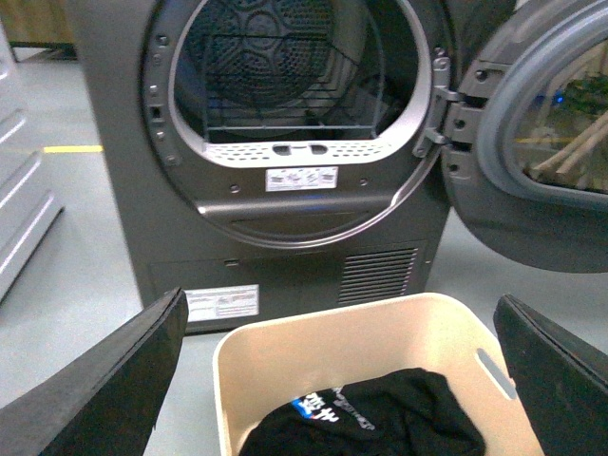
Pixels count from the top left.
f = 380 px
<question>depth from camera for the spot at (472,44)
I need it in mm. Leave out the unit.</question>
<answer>535</answer>
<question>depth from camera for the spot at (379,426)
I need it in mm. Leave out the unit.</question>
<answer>494</answer>
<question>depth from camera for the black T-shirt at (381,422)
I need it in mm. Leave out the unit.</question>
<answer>500</answer>
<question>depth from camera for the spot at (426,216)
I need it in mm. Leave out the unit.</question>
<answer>700</answer>
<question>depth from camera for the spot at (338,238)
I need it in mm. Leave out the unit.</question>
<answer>685</answer>
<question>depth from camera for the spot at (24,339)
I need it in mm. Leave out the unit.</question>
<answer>699</answer>
